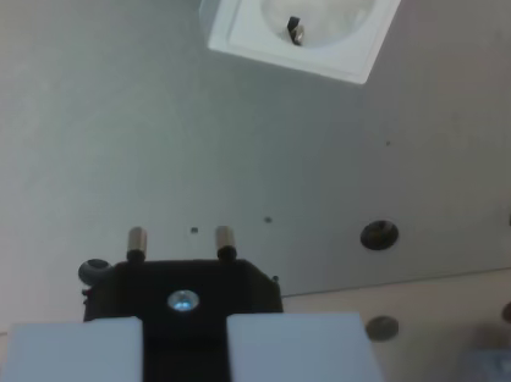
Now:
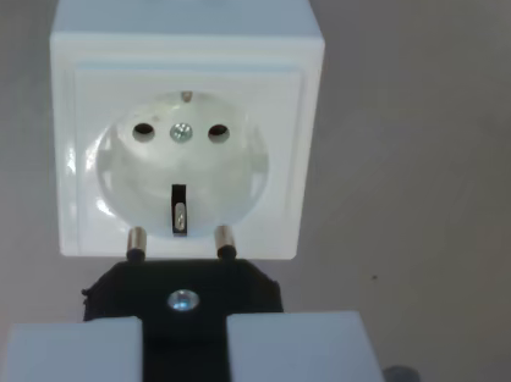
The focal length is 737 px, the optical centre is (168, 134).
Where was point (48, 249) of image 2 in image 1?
[157, 70]
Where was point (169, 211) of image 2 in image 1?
[286, 32]
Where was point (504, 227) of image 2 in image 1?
[488, 122]
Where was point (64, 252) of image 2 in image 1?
[211, 46]
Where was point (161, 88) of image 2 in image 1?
out of view
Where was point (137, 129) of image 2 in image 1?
out of view
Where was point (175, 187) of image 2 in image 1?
[292, 18]
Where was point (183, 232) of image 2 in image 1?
[299, 44]
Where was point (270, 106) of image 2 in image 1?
out of view
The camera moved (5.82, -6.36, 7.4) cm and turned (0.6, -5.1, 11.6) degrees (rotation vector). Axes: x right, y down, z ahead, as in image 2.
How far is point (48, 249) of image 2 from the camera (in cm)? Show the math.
In image 1: (157, 70)
Lens distortion: small
With the camera's turn undone = (157, 70) rotated by (-0.6, 5.1, -11.6) degrees = (210, 75)
Shift in y = 75 - 249 = -174 px
Pixels from centre = 75 - 134 = -59 px
Depth = (focal length × move down - pixels from centre × move ahead) / shift = (737 × (-6.36) - (-59) × 7.4) / (-174) = (-4687.32 - (-436.6)) / (-174) = -4250.72 / (-174) = 24.4 cm
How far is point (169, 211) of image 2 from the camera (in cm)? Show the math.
In image 1: (286, 32)
Lens distortion: small
With the camera's turn undone = (286, 32) rotated by (-0.6, 5.1, -11.6) degrees = (331, 9)
Shift in y = 9 - 211 = -202 px
Pixels from centre = 9 - 134 = -125 px
Depth = (focal length × move down - pixels from centre × move ahead) / shift = (737 × (-6.36) - (-125) × 7.4) / (-202) = (-4687.32 - (-925)) / (-202) = -3762.32 / (-202) = 18.6 cm
